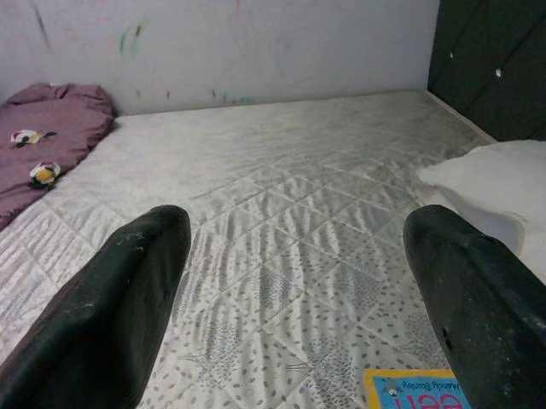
Check which of the spot at (31, 83) and the spot at (357, 190) is farther from the camera. -> the spot at (31, 83)
The spot at (189, 169) or the spot at (444, 273), which one's closer? -> the spot at (444, 273)
The spot at (462, 277) — depth in millimeters? -> 72 mm
